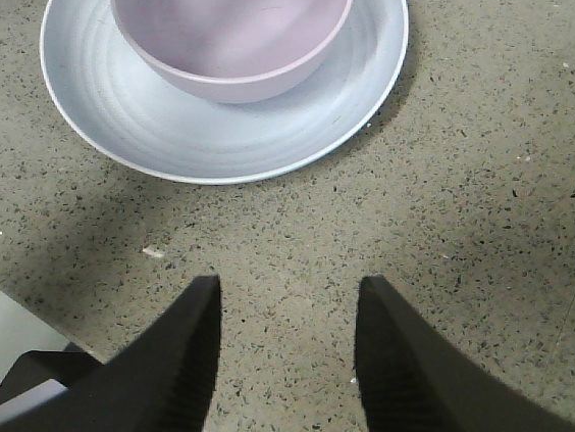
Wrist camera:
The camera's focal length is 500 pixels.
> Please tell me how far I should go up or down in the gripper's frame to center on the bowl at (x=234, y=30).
up 1.9 inches
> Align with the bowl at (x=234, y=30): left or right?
left
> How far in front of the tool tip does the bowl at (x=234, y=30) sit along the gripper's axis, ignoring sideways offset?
roughly 9.7 inches
